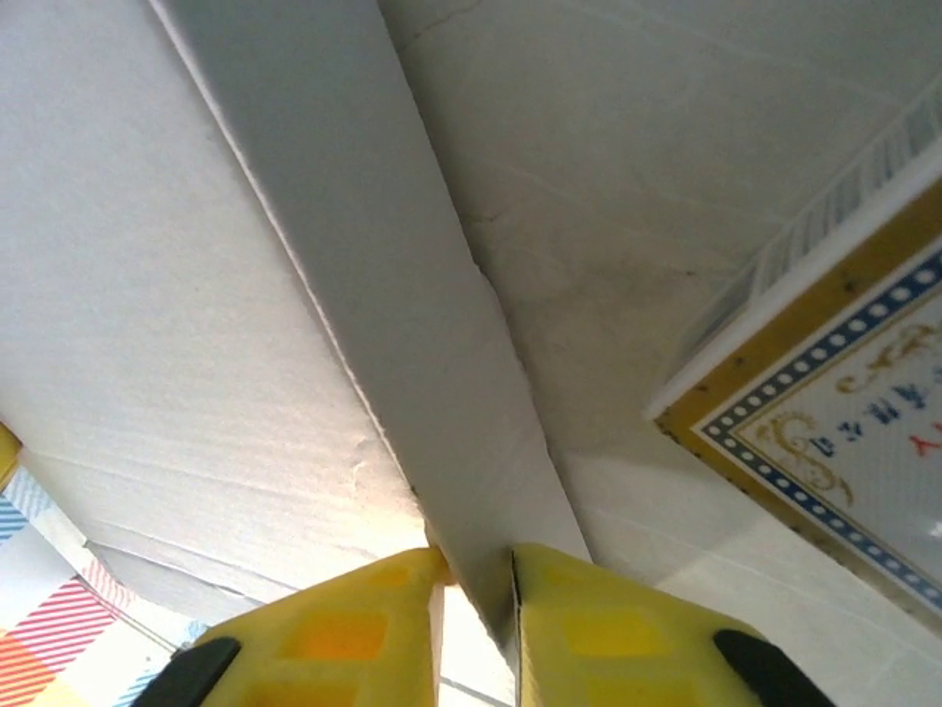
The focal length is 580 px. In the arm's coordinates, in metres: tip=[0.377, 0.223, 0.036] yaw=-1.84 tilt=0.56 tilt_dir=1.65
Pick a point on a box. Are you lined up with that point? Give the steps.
Box: at (802, 389)
Going straight down, the gripper lands at: (473, 573)
Error right in the image ~ 0.032 m
Error up in the image ~ 0.048 m
Image right, in the arm's axes = (cos(yaw), sin(yaw)) = (cos(-1.84), sin(-1.84)) = (-0.266, -0.964)
Image up, in the arm's axes = (-sin(yaw), cos(yaw)) = (0.964, -0.266)
Move = error right * image right + error up * image up = 0.032 * (-0.266, -0.964) + 0.048 * (0.964, -0.266) = (0.038, -0.044) m
Target = tip + move = (0.377, 0.223) + (0.038, -0.044) = (0.415, 0.179) m
Distance to move = sqrt(0.038**2 + (-0.044)**2) = 0.058 m
Lined up (within 0.02 m)? 0.058 >= 0.02, so no
